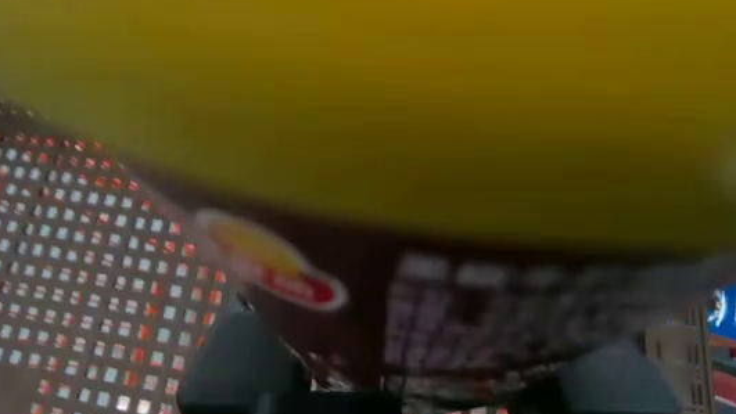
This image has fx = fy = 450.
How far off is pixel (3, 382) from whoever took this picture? 22.8 cm
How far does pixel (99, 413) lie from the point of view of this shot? 21.9 cm
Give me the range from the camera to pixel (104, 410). 21.9 cm
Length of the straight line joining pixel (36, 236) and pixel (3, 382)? 7.7 cm
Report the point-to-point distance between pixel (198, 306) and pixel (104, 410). 6.5 cm
